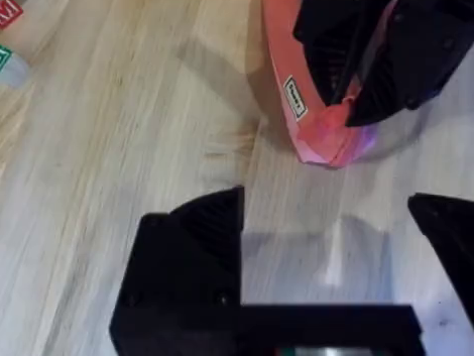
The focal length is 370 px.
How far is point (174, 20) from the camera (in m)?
0.39
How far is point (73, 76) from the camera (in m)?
0.37
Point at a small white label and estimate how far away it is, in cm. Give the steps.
Position in the image: (295, 103)
Edges: (286, 81), (302, 116)
Span in pixels = √((302 − 286)² + (116 − 81)²) = 38 px
Physical span ≈ 3.6 cm
Distance from the camera = focal length × physical span ÷ span in pixels = 370 × 3.6 ÷ 38 = 35.1 cm
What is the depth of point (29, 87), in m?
0.37
